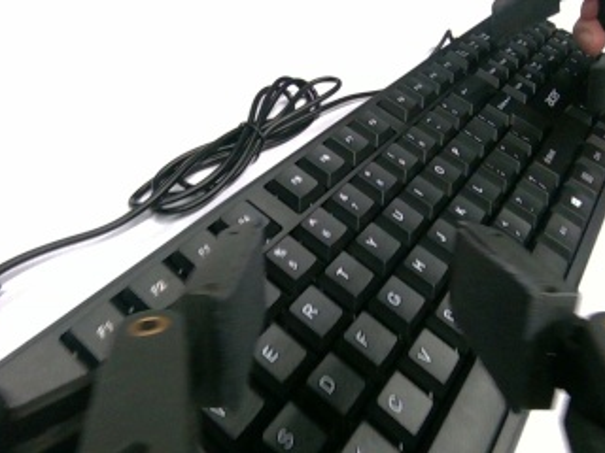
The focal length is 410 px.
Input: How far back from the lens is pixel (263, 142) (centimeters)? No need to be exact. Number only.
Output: 20
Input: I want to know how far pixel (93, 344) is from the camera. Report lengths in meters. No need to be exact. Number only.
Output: 0.12
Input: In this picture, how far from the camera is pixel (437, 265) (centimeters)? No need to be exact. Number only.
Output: 15
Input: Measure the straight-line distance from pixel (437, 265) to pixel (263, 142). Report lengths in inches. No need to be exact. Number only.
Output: 4
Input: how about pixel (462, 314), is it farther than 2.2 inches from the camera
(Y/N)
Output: Y.
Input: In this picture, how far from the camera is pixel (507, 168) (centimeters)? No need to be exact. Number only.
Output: 19
